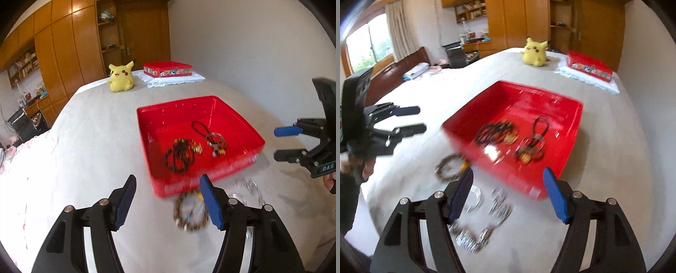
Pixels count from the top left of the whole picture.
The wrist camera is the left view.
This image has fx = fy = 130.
how far away is the shallow red plastic tray at pixel (x=241, y=127) from the camera in this shot
Tell me briefly.
=> Depth: 292 mm.
Point (x=243, y=47) — depth? Answer in a sentence.
=> Point (x=243, y=47) sits about 793 mm away.
Give me the range from the camera to point (x=70, y=93). Tell me briefly.
=> Looks like 1558 mm.
I'm checking: point (x=133, y=44) further than 800 mm from the camera? (yes/no)
=> Yes
Between point (x=112, y=210) and the shallow red plastic tray at pixel (x=241, y=127), how far is it? Tell me briefly.
=> Roughly 328 mm.
Determine whether point (x=128, y=44) is positioned at a distance of less than 1000 mm from the camera. (yes/no)
=> No
